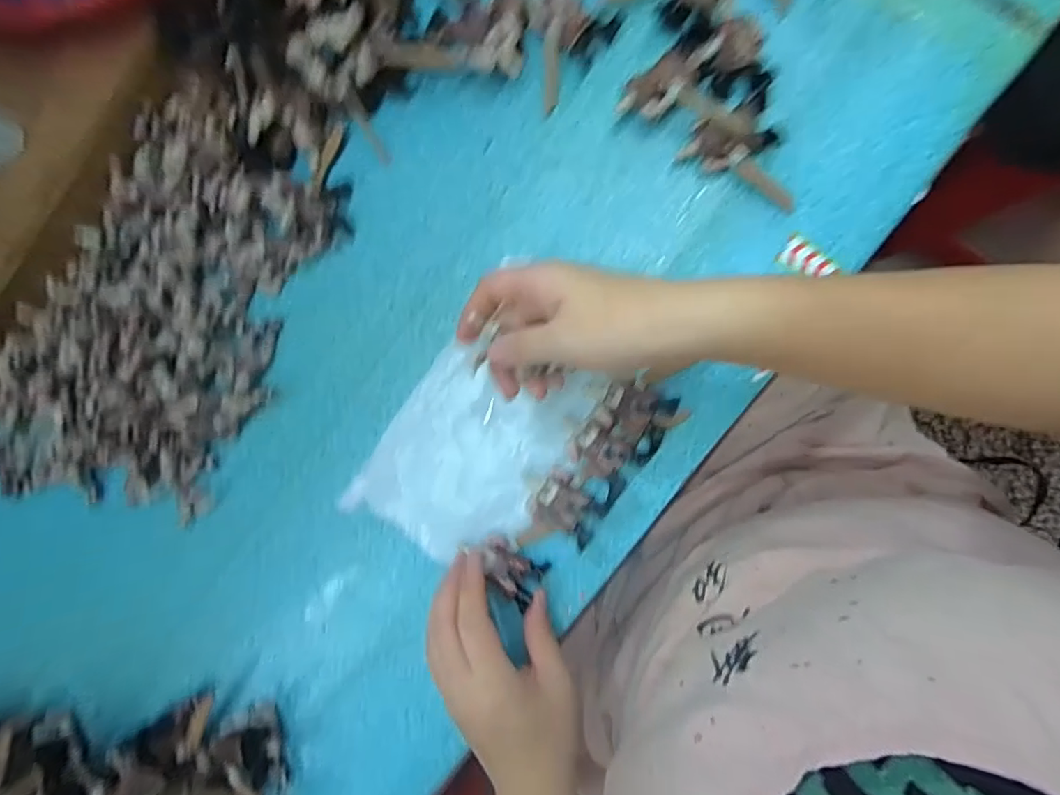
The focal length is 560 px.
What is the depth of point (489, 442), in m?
0.367
